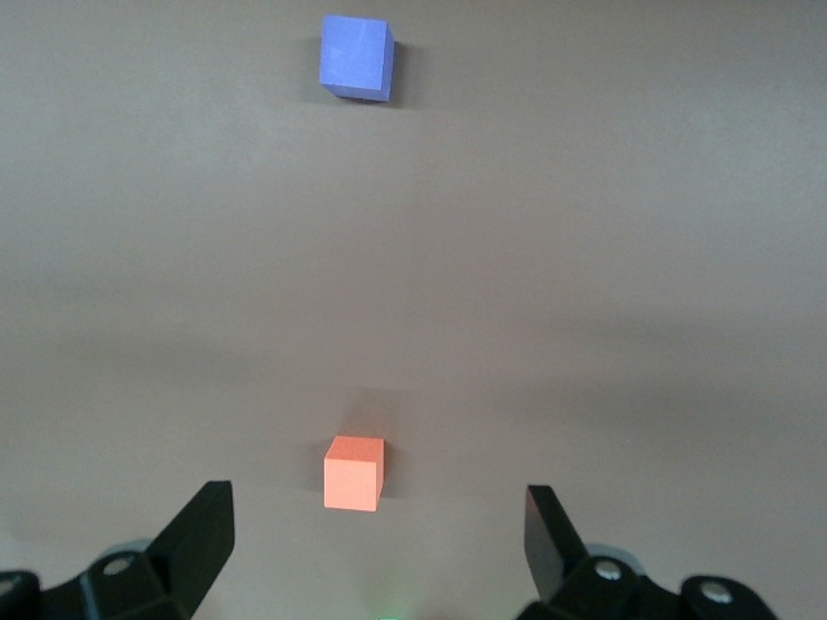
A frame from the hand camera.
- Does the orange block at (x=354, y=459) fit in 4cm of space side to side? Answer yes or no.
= no
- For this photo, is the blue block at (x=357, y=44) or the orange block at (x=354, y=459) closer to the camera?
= blue block
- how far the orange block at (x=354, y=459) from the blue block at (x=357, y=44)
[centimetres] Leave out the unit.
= 43.3
